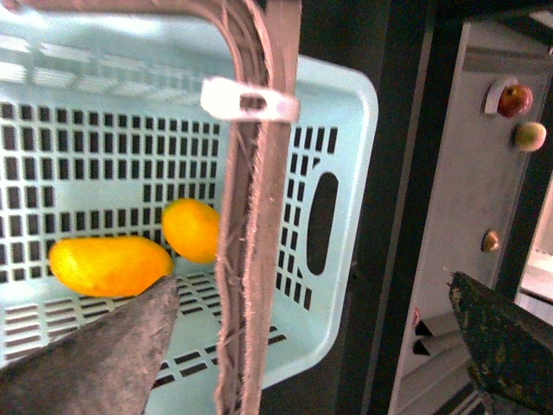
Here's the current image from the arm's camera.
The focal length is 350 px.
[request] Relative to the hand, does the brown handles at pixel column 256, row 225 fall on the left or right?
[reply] left
